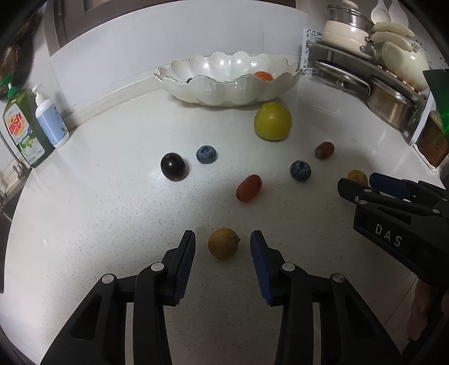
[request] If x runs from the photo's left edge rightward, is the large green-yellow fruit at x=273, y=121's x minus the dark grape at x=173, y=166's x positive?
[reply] yes
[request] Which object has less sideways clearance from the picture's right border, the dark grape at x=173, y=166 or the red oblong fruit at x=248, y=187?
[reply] the red oblong fruit
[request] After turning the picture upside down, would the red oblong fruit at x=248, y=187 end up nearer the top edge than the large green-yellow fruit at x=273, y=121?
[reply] yes
